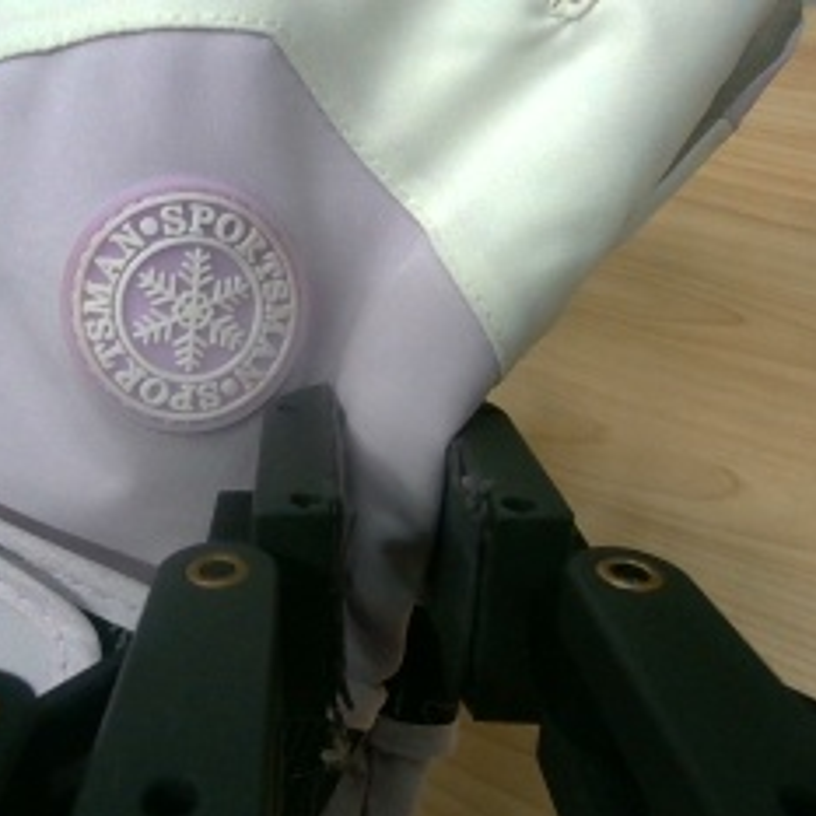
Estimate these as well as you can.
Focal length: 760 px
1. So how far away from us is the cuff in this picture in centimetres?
Measured from the camera, the cuff is 9.5 centimeters away.
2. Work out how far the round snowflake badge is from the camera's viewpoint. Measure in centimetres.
Along the camera's viewing axis, the round snowflake badge is 9.1 centimeters out.
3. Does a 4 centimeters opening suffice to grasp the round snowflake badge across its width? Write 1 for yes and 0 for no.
1
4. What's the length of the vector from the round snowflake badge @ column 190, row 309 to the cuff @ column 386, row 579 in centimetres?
The vector from the round snowflake badge to the cuff has a length of 4.1 centimeters.
